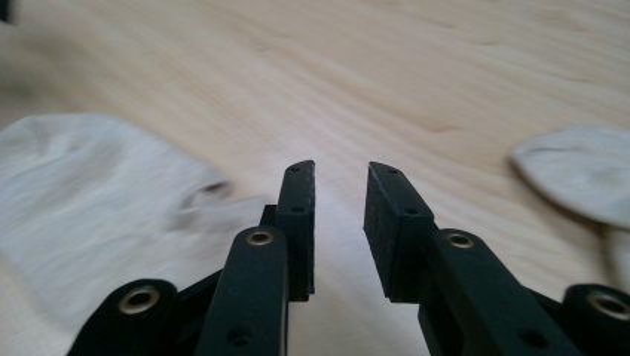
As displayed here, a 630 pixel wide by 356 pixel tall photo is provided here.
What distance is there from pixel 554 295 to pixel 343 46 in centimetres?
18.7

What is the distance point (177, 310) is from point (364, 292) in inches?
3.54

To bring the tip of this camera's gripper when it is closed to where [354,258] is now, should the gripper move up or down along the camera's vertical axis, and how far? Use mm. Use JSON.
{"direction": "down", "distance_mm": 27}

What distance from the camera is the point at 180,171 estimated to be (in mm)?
160

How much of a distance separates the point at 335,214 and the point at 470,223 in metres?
0.064

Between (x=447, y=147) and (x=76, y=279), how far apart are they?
184mm

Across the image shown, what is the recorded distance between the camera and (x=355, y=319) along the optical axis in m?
0.128

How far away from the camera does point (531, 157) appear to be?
173 mm

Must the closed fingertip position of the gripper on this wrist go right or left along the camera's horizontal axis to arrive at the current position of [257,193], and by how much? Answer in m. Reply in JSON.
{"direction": "left", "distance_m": 0.037}

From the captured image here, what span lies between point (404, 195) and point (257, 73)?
0.156m

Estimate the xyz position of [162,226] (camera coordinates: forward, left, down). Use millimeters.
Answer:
(138, 65, 20)

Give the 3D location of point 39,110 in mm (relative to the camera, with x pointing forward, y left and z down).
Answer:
(187, 161, -40)

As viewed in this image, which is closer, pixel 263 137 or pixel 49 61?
pixel 263 137

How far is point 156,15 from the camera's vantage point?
0.243 metres

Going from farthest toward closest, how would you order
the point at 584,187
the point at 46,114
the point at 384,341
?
the point at 46,114 → the point at 584,187 → the point at 384,341

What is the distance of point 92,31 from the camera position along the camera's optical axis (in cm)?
23.1

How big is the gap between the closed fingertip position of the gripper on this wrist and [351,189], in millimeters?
50

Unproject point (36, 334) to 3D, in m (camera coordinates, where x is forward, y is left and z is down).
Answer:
(0.123, 0.106, 0.060)

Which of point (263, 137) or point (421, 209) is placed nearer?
point (421, 209)

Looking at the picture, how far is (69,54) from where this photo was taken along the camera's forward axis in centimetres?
21.7

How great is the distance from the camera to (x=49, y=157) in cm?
15.8

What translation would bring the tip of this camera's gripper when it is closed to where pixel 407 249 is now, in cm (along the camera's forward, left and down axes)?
(-3.5, -1.4, 0.9)

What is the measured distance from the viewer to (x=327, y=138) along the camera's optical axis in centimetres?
17.9

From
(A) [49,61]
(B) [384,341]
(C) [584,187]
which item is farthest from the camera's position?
(A) [49,61]

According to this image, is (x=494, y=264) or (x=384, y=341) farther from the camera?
(x=384, y=341)

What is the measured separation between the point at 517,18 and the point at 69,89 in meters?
0.324

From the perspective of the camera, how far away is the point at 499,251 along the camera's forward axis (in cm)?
14.4
